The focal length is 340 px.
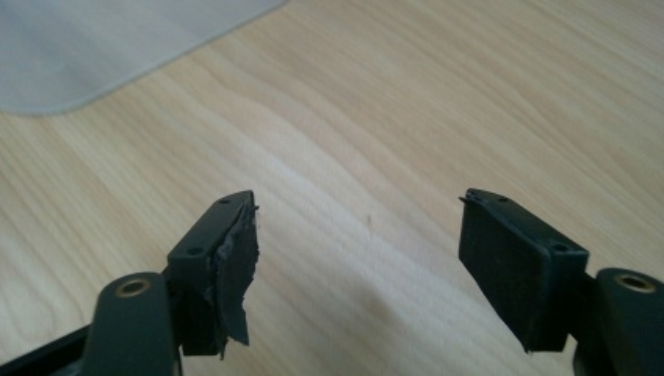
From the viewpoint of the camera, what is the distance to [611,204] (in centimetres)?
17.7

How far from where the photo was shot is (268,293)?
0.127 meters

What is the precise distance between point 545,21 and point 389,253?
22.8cm

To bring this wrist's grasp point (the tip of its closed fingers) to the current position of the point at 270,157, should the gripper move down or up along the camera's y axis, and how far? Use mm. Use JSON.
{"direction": "up", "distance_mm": 20}

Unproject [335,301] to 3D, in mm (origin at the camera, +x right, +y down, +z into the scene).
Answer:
(2, 43, 130)

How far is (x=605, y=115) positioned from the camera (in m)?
0.209

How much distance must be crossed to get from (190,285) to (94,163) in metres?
0.105

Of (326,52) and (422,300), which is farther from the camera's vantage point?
(326,52)

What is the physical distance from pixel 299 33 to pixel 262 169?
0.095 metres

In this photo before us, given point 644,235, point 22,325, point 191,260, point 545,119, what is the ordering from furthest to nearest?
1. point 545,119
2. point 644,235
3. point 22,325
4. point 191,260

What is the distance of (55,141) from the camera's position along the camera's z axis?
139mm

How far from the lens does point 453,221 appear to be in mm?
155

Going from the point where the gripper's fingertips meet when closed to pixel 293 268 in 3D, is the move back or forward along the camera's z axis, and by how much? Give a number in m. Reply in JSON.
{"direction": "forward", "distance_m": 0.021}

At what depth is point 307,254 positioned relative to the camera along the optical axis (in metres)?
0.137

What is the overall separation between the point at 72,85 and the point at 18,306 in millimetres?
96

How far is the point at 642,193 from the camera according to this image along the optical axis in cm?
18.4

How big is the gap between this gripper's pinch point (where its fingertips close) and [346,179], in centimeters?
4.5

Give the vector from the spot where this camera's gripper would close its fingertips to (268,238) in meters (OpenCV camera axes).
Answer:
(-0.034, 0.014, 0.024)

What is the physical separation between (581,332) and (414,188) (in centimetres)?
10.0

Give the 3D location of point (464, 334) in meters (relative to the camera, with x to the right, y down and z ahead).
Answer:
(0.052, 0.058, 0.133)

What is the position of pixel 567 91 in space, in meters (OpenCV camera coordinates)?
(0.150, -0.061, 0.214)

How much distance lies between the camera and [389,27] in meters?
0.214

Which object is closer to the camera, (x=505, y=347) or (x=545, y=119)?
(x=505, y=347)

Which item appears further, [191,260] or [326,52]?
[326,52]

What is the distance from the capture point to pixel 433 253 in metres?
0.147

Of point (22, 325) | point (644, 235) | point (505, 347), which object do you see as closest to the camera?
point (22, 325)

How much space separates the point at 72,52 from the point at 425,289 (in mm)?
195
